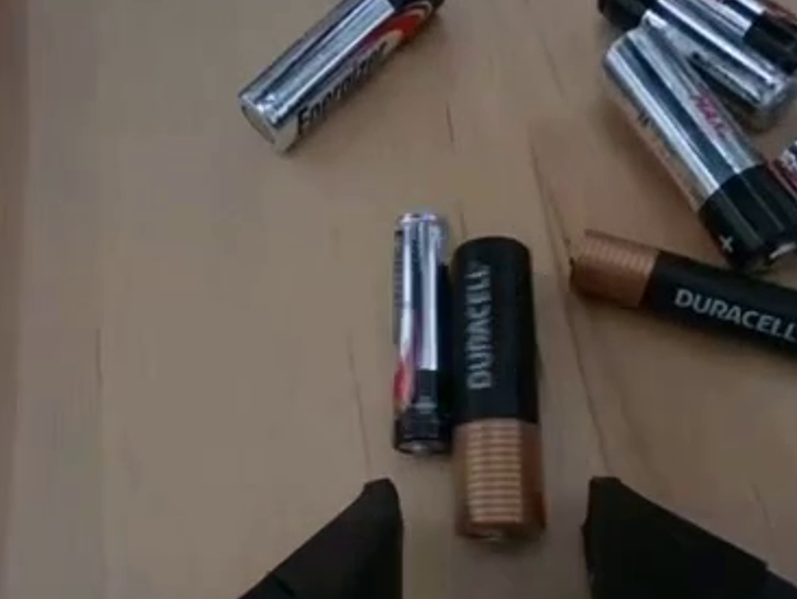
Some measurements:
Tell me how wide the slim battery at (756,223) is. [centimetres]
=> 1.3 cm.
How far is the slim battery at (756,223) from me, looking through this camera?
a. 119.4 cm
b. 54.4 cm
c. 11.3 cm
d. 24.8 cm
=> c. 11.3 cm
